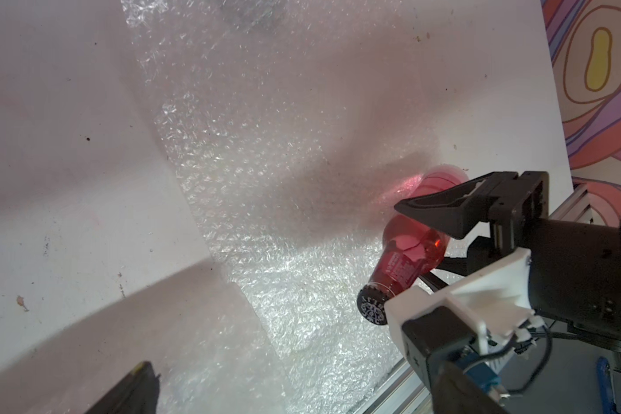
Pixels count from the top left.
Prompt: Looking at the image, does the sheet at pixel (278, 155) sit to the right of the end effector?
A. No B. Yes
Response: A.

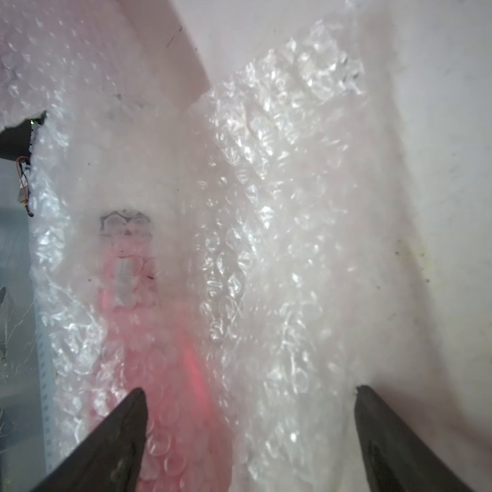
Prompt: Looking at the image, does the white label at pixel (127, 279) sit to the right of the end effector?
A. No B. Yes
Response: A.

